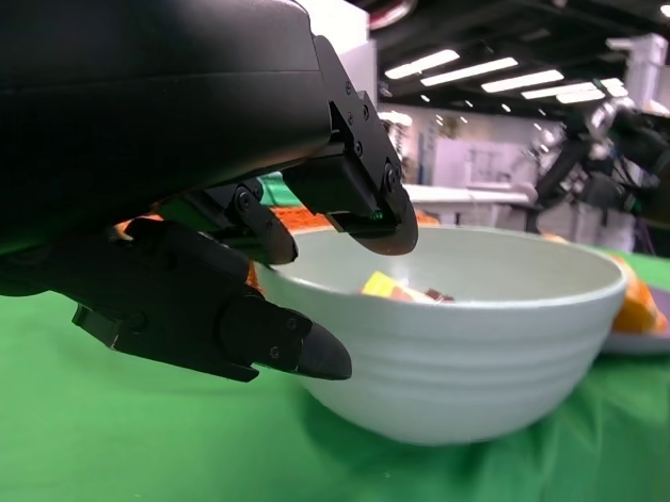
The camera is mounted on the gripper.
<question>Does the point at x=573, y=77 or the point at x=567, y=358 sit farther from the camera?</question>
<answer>The point at x=573, y=77</answer>
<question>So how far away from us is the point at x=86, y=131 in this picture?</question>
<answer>0.065m</answer>
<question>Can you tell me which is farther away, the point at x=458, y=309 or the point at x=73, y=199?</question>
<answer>The point at x=458, y=309</answer>
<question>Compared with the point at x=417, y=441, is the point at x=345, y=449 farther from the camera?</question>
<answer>Yes</answer>
